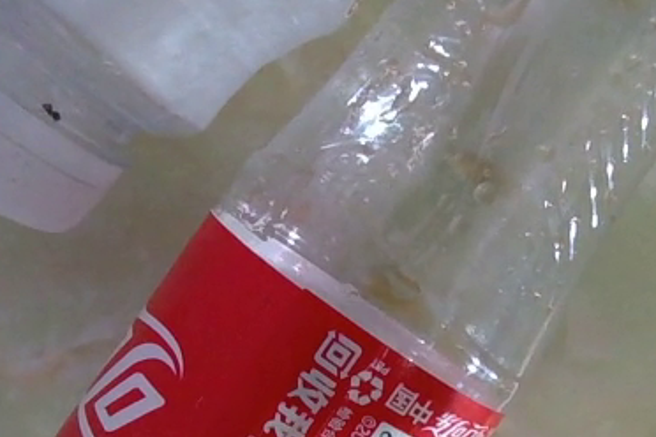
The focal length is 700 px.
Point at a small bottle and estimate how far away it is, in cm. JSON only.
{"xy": [325, 362], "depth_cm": 9.4}
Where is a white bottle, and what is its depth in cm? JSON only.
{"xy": [108, 18], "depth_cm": 10.4}
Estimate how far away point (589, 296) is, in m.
0.155
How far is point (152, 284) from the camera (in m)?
0.157
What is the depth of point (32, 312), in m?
0.158
